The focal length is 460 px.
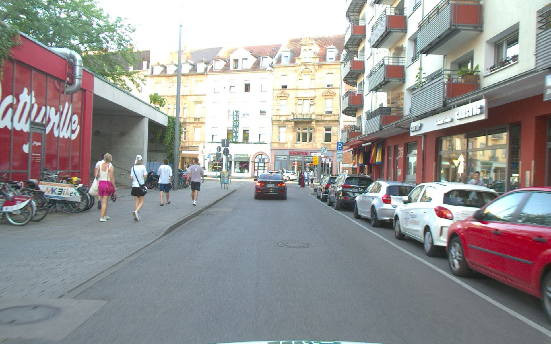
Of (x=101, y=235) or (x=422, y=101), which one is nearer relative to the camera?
(x=101, y=235)

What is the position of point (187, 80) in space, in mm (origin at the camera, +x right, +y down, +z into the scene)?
(-15448, -14164, 77394)

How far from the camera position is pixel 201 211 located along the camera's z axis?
1725 cm

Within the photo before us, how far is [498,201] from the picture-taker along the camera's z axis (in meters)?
6.84

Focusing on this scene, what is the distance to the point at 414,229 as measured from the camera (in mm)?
10490

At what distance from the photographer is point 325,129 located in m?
68.5

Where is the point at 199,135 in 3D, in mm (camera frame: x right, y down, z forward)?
(-13398, -5311, 76588)

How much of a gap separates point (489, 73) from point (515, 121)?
9.64 ft

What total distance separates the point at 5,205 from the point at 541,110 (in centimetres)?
1461

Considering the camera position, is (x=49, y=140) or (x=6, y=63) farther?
(x=49, y=140)

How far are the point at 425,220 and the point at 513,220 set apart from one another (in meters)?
3.56

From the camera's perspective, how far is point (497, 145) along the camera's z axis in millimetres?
16361

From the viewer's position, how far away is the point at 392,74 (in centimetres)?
2738

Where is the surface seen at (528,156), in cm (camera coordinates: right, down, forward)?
(762, -38, 1420)

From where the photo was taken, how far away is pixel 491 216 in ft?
22.3

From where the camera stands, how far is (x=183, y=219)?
14114 millimetres

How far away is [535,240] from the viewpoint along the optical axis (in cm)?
553

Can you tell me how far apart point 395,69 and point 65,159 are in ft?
61.3

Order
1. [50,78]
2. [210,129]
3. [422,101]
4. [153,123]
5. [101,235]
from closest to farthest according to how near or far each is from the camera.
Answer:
[101,235] → [50,78] → [422,101] → [153,123] → [210,129]

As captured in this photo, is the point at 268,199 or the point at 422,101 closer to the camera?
the point at 422,101

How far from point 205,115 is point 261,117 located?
10.1 meters

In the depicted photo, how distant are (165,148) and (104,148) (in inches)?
372

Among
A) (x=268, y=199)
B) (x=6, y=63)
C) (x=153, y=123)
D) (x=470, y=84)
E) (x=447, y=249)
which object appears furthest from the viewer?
(x=153, y=123)
